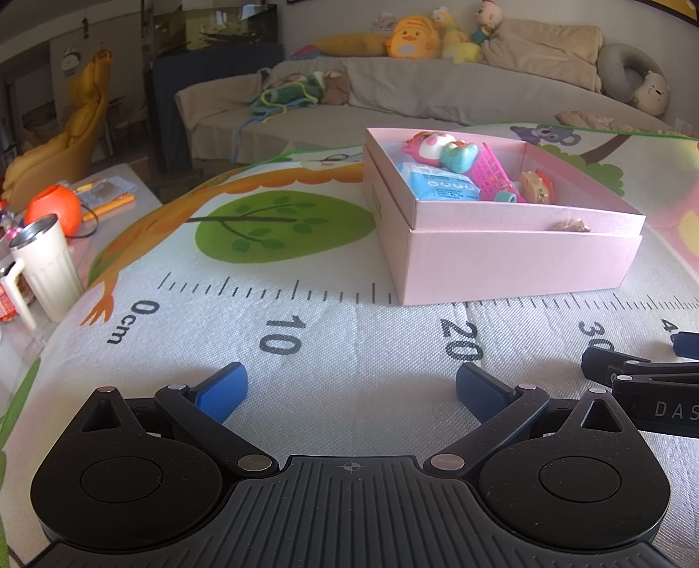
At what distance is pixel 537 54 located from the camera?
2.650ft

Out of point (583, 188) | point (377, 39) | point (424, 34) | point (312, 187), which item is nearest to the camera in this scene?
point (583, 188)

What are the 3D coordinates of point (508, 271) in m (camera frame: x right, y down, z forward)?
(0.097, -0.010, 0.184)

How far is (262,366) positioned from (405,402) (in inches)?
2.88

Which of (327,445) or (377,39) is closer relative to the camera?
(327,445)

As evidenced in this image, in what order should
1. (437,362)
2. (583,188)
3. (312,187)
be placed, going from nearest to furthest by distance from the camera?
(437,362) → (583,188) → (312,187)

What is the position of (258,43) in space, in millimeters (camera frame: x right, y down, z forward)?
(-663, -1761, 1810)

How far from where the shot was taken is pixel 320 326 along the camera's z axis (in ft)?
0.603

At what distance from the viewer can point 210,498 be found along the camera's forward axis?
1.84 inches

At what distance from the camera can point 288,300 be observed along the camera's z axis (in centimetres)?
20.1

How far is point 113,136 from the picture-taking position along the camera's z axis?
2.782 m

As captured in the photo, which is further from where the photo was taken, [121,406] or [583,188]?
[583,188]

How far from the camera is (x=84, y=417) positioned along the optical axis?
2.44 inches

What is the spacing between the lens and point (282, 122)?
3.761 feet

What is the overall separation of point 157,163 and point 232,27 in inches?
46.40

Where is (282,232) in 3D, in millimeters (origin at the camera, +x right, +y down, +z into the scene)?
(-58, -47, 269)

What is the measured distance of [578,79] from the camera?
742mm

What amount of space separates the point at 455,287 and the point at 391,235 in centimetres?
5.5

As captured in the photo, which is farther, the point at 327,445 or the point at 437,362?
the point at 437,362

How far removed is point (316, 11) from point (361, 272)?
230.6cm

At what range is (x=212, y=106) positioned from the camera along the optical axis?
64.42 inches

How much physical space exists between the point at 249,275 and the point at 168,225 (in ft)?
0.465

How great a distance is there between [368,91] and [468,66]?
53.8cm
